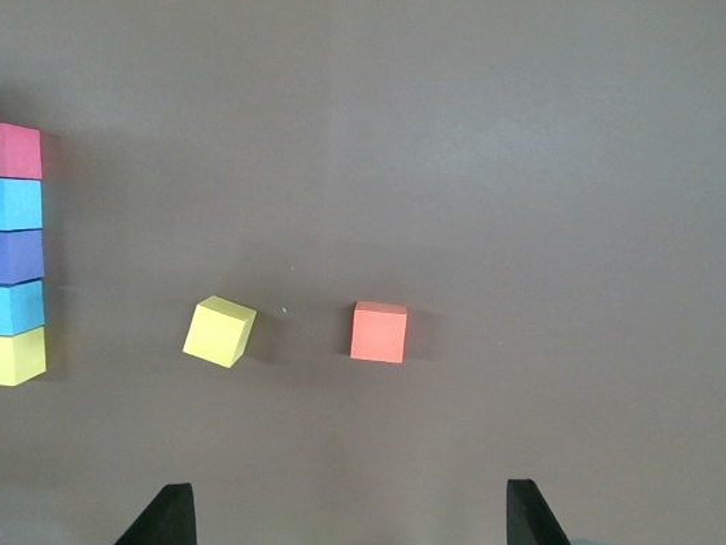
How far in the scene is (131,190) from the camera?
2.233ft

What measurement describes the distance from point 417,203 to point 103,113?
15.78 inches

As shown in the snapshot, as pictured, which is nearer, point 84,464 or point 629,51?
point 629,51

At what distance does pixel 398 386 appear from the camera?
0.696 meters

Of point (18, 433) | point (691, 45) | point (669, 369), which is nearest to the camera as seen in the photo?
point (691, 45)

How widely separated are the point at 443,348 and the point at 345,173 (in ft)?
0.836

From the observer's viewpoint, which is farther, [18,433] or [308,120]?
[18,433]

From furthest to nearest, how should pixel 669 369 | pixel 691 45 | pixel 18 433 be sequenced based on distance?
pixel 18 433 → pixel 669 369 → pixel 691 45

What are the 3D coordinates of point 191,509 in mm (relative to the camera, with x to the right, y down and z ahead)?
(-53, 73, 161)

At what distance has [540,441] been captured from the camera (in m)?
0.695

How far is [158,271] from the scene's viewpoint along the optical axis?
0.693 m

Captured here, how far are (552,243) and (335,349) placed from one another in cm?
30.8

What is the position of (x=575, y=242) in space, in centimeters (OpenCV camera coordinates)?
(26.7, -3.8, 65.7)

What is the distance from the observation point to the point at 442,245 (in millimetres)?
668

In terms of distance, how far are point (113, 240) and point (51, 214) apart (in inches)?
3.30

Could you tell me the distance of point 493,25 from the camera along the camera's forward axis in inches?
24.79

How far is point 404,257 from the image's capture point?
67.3cm

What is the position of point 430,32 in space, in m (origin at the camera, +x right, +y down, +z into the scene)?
(0.080, -0.283, 0.635)

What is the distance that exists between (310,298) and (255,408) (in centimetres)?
16.9

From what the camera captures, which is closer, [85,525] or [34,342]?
[34,342]

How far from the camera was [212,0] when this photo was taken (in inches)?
25.39

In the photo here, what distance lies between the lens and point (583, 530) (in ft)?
2.324

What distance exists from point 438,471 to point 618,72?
555 mm
